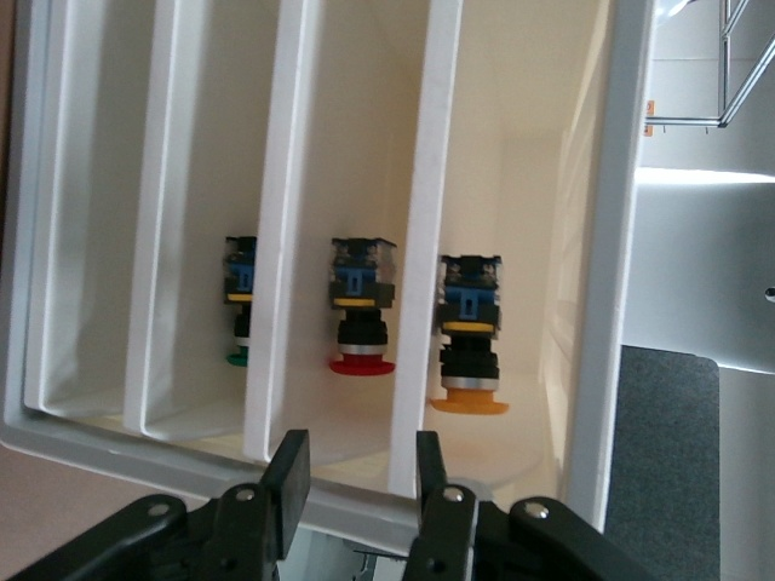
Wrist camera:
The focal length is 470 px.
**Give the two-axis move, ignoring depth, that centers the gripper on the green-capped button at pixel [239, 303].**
Left by 3.1 inches / up by 1.9 inches.

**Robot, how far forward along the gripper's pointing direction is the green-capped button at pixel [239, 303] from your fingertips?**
4.6 inches.

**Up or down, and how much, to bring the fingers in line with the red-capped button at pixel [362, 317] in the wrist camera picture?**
Up by 1.6 inches.

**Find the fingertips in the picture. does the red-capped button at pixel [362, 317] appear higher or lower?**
Higher.

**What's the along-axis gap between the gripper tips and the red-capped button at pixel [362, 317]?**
4.1 inches.

